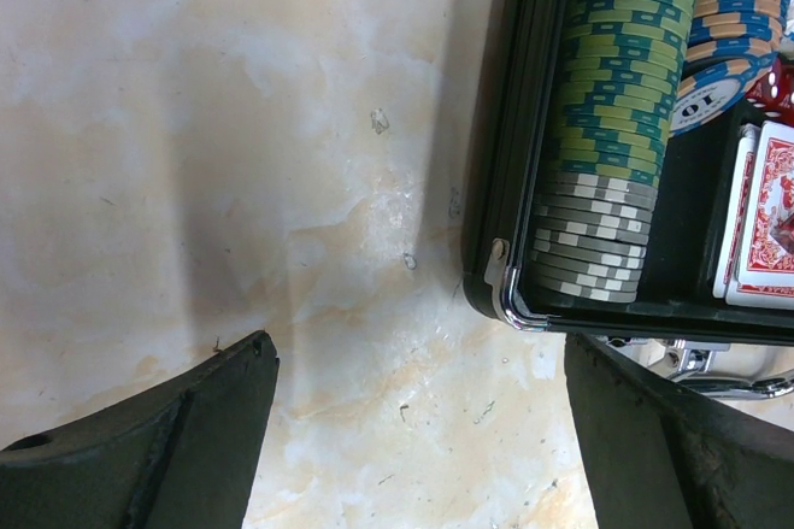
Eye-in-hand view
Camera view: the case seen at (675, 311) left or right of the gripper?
right

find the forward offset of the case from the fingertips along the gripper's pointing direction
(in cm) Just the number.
2.8

